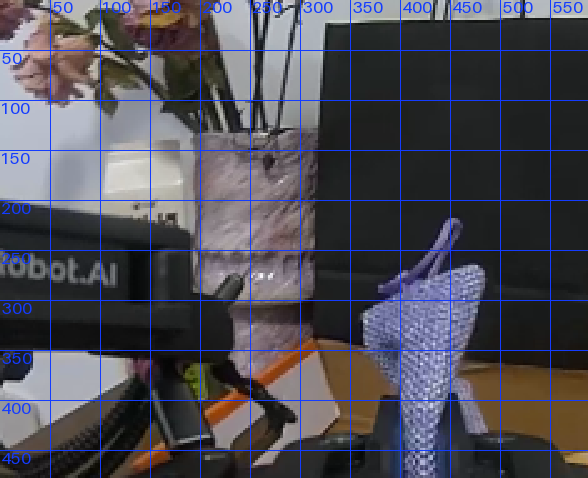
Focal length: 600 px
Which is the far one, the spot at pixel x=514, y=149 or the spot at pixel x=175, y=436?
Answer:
The spot at pixel x=514, y=149.
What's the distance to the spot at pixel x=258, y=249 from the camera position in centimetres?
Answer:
Roughly 49.2cm.
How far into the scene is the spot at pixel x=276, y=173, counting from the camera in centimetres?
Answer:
Roughly 48.7cm.
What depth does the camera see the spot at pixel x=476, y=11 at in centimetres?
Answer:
Roughly 49.9cm.
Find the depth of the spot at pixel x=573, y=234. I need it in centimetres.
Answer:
Roughly 38.4cm.
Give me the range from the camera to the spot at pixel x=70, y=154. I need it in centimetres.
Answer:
Roughly 75.0cm.
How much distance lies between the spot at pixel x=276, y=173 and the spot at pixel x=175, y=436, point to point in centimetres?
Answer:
Roughly 36.3cm.
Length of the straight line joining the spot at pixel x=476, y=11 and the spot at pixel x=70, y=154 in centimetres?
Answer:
Roughly 52.7cm.
